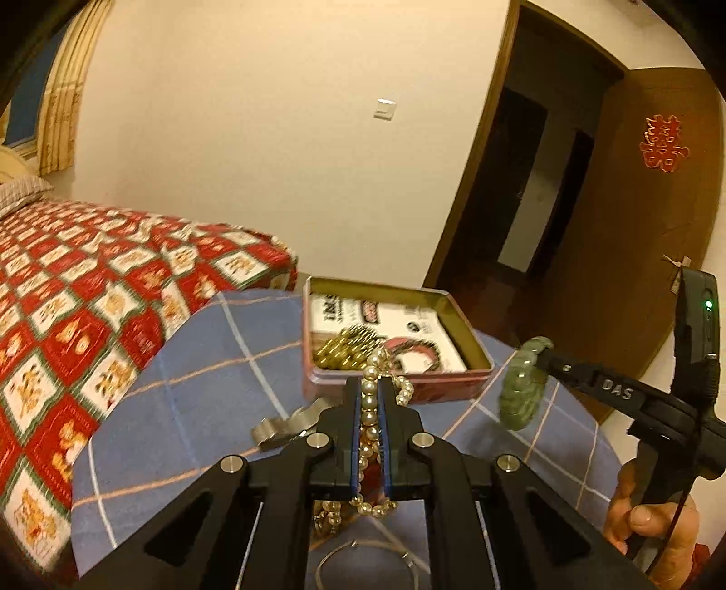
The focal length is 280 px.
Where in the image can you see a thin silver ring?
[368, 567]

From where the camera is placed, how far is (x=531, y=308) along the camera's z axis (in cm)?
167.2

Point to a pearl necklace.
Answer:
[370, 409]

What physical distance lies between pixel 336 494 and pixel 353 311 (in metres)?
0.305

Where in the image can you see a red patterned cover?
[68, 318]

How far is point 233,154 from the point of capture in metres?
1.187

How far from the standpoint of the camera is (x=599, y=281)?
1.034 metres

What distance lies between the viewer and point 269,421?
198 mm

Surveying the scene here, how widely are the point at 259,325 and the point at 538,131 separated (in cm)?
329.8

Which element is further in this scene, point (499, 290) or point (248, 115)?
point (499, 290)

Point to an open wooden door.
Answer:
[658, 182]

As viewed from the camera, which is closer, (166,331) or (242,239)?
(166,331)

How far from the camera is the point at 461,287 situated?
7.378 feet

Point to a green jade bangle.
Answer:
[522, 386]

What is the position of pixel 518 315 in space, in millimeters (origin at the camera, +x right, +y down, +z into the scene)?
(1297, 23, 2130)

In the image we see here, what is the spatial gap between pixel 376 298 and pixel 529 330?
5.430 ft

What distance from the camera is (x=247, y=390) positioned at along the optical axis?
0.761ft

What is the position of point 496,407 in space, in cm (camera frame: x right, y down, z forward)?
(15.5, 11.3, 29.3)

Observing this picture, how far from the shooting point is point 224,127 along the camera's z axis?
1.105 metres

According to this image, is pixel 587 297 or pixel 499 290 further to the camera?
pixel 499 290

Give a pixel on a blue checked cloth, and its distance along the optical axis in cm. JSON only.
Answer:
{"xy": [191, 363], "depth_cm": 22.6}

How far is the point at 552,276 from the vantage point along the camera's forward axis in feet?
4.840

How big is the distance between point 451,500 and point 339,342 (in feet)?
0.803
